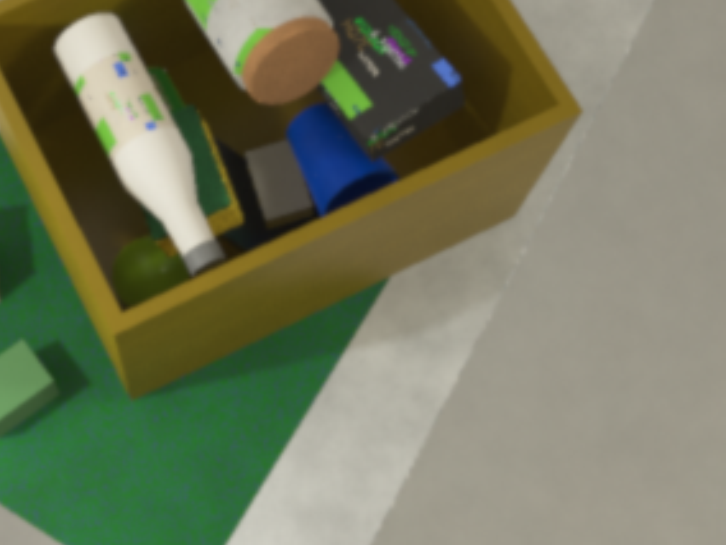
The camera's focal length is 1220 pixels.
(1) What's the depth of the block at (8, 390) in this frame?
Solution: 104.3 cm.
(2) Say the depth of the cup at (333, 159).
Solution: 103.6 cm.
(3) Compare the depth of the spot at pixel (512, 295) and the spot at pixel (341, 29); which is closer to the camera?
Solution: The spot at pixel (341, 29).
